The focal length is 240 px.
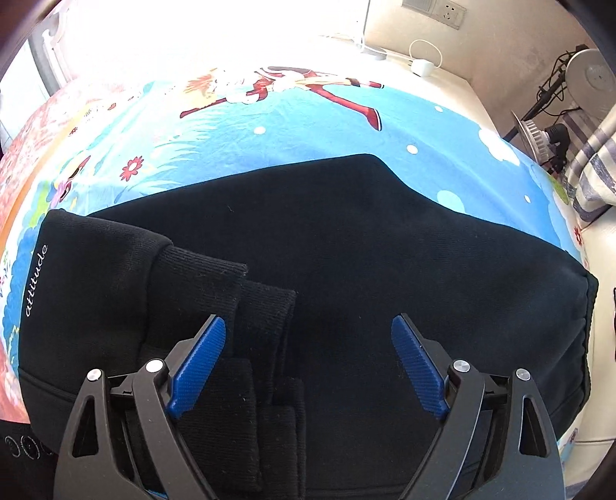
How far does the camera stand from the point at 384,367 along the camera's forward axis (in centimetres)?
13.0

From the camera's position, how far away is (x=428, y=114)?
268mm

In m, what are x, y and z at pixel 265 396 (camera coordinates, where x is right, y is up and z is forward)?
(-0.024, -0.077, 0.111)

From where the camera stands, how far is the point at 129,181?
0.20 metres

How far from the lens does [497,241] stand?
15.6 cm

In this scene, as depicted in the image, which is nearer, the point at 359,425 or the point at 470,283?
the point at 359,425

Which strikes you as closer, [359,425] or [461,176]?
[359,425]

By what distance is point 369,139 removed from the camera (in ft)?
0.76

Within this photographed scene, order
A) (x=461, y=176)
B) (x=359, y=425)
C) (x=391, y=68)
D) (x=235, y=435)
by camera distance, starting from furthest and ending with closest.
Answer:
(x=391, y=68) → (x=461, y=176) → (x=359, y=425) → (x=235, y=435)

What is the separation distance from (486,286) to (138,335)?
0.25m

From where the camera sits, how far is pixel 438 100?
352 millimetres

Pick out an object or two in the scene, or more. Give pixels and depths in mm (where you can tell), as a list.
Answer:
- black pants (346,250): 155 mm
- wall socket (435,14)

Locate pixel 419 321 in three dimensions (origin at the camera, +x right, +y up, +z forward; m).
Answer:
(0.072, -0.043, 0.140)

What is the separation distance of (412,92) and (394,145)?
256mm

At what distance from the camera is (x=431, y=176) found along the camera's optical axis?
217 millimetres

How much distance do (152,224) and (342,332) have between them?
0.16 metres

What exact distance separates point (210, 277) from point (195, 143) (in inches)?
7.33

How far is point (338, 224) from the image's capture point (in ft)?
0.52
